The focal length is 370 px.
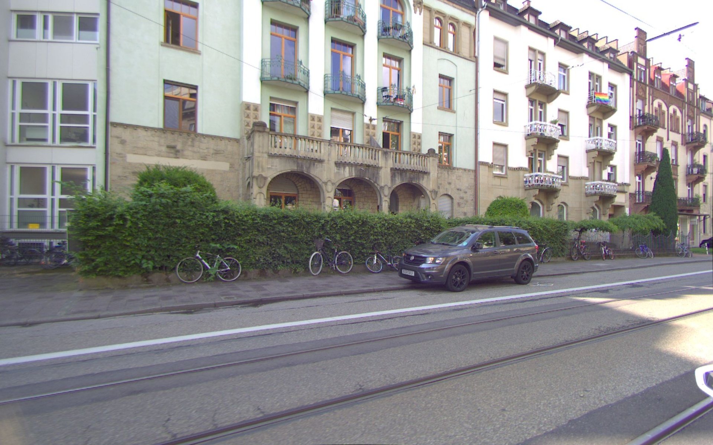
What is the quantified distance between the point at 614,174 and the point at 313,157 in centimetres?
3044

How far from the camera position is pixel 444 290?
9.14 metres

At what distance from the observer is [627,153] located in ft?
113

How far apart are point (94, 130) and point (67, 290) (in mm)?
11336

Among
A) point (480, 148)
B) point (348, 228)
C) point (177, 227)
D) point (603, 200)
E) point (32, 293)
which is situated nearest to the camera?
point (32, 293)

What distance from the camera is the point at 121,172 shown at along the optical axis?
46.6 ft

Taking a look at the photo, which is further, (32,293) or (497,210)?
(497,210)

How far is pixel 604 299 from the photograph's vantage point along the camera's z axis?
26.1 feet

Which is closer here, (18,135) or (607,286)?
(607,286)

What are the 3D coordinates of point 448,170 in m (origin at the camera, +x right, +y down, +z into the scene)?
(5.59, -3.29, 22.86)

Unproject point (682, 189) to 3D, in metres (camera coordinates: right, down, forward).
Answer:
(35.86, -3.78, 40.59)

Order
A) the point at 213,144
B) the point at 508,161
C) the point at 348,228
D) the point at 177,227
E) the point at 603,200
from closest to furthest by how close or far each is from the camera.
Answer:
the point at 177,227 < the point at 348,228 < the point at 213,144 < the point at 508,161 < the point at 603,200

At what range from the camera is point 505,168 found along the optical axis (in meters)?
25.7

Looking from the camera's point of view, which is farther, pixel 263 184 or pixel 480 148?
pixel 480 148

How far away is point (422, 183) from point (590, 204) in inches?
828

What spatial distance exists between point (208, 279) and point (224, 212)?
183 centimetres

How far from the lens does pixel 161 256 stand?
9.73m

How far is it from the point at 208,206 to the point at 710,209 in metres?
57.7

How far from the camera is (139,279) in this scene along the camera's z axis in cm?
933

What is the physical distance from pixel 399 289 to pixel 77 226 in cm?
790

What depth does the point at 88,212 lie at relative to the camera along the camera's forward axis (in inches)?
349

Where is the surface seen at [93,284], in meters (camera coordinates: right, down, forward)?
(-6.43, 1.39, 8.85)

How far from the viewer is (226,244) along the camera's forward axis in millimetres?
10514
